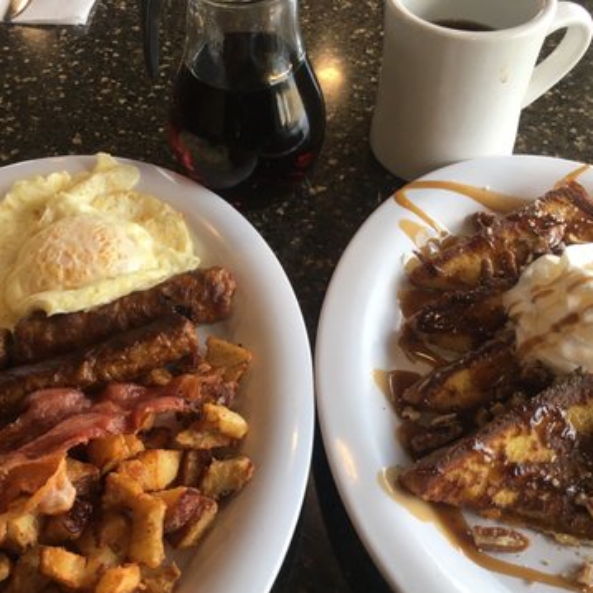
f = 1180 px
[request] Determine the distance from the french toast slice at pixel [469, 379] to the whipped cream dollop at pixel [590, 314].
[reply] Roughly 5.3 centimetres
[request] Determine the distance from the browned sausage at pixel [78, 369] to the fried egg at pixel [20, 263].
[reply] Roughly 7.2 centimetres
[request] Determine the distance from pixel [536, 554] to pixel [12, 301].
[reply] Roughly 24.2 centimetres
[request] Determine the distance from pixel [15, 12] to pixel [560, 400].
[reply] Roughly 40.2 centimetres
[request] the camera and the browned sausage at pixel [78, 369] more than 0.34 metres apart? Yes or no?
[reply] Yes
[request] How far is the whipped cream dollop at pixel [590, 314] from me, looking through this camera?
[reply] Roughly 45.4 centimetres
